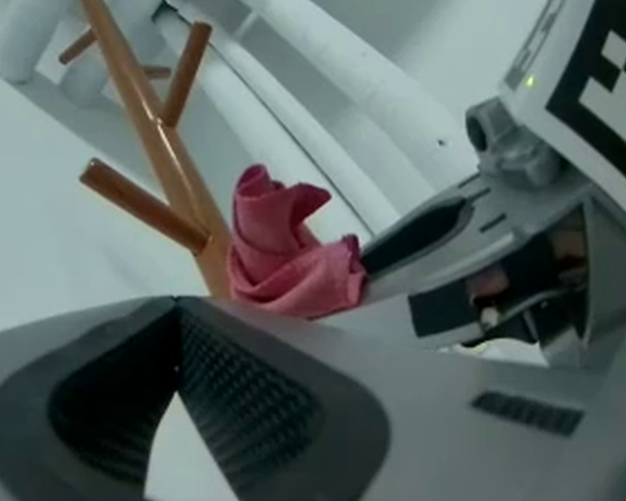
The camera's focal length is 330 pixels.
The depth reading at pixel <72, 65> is 0.557 meters.
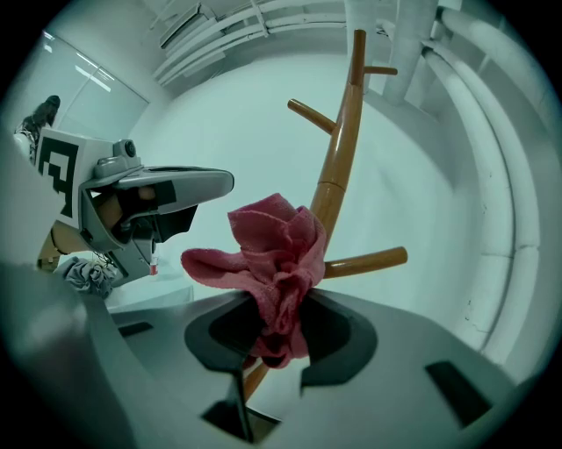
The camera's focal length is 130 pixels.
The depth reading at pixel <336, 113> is 0.461 meters.
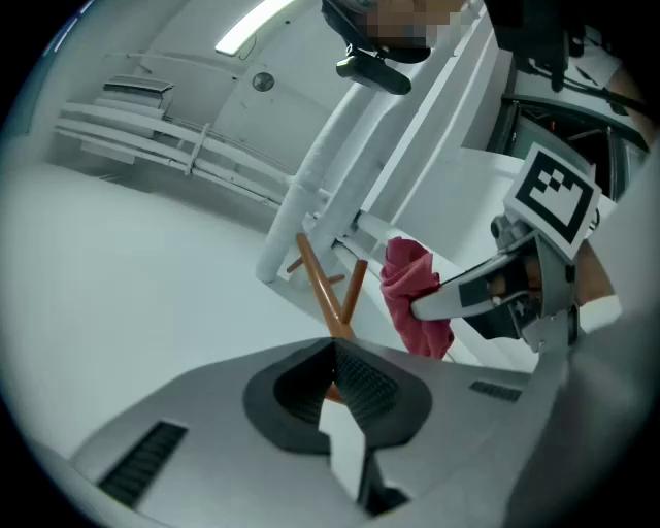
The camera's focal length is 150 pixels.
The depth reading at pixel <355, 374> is 0.079 meters.
